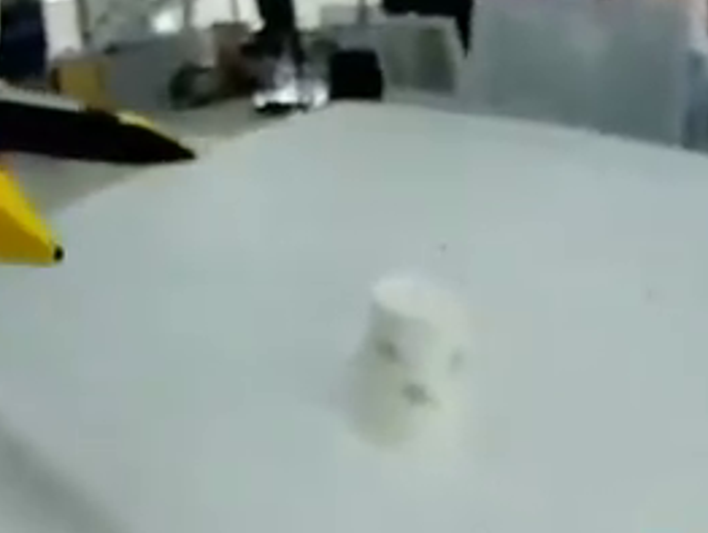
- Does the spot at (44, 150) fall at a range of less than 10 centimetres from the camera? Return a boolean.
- False
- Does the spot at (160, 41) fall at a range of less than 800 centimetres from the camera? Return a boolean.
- True
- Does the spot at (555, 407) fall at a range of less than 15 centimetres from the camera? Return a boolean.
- False
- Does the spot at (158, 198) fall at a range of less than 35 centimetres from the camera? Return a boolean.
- False
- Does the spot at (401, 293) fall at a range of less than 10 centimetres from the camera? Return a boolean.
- False
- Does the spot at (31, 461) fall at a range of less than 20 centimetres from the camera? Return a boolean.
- False
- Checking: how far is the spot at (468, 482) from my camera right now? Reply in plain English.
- Around 28.1 centimetres.
